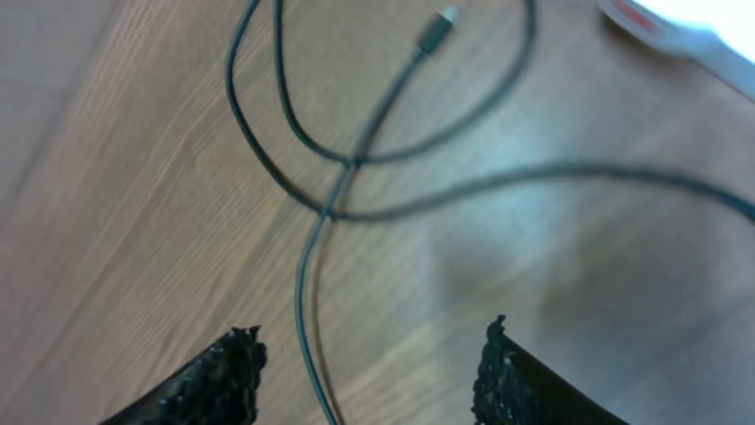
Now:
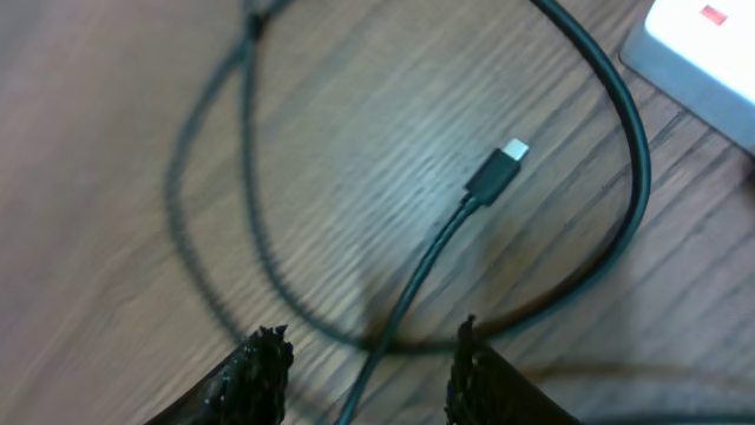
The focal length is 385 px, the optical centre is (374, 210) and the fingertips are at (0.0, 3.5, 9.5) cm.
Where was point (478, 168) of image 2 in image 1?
[425, 29]
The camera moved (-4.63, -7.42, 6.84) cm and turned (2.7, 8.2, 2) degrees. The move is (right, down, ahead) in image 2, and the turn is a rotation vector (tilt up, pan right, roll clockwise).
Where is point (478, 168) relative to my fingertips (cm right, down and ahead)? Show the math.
In image 1: (425, 29)
Lens distortion: small
Without the rotation = (425, 29) rotated by (-2.7, -8.2, -2) degrees = (363, 51)
Shift in y = 51 − 168 = -117 px
Pixels from centre = 51 − 210 = -159 px
Depth = (focal length × move down − pixels from centre × move ahead) ÷ shift = (385 × (-7.42) − (-159) × 6.84) ÷ (-117) = (-2856.7 − (-1087.56)) ÷ (-117) = -1769.14 ÷ (-117) = 15.1 cm
Right of the camera = (x − centre x) × depth ÷ focal length = (478 − 374) × 15.1 ÷ 385 = 4.1 cm
Down from the camera = (y − centre y) × depth ÷ focal length = (168 − 210) × 15.1 ÷ 385 = -1.6 cm
Offset = (right, down, depth) − fingertips = (4.1, -1.6, 15.1) − (0.0, 3.5, 9.5) = (4.1, -5.1, 5.6) cm
Would closing now pinch that exact spot? no
